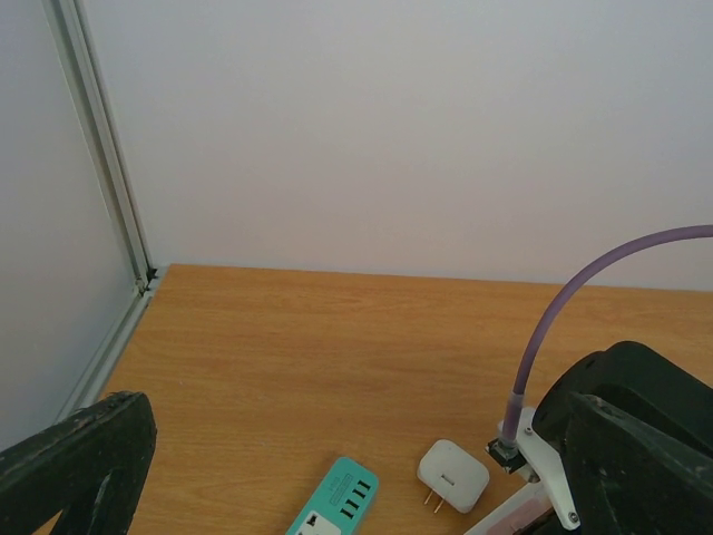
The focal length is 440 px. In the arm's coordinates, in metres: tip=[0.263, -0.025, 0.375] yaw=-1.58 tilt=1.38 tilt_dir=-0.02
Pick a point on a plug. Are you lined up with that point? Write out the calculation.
Plug: at (449, 470)
Spot straight below the gripper: below the image
Offset right in the image ≈ 0.124 m
Offset up in the image ≈ 0.175 m
Image right, in the arm's axes = (cos(yaw), sin(yaw)) = (cos(-1.58), sin(-1.58)) = (-0.009, -1.000)
Image up, in the arm's axes = (-sin(yaw), cos(yaw)) = (1.000, -0.009)
Move = offset right × image right + offset up × image up = 0.124 × (-0.009, -1.000) + 0.175 × (1.000, -0.009) = (0.174, -0.126) m
Target = tip + move = (0.263, -0.025) + (0.174, -0.126) = (0.437, -0.151) m
Distance to move = √(0.174² + (-0.126)²) = 0.215 m
Lined up (within 0.02 m)? 0.215 ≥ 0.02, so no
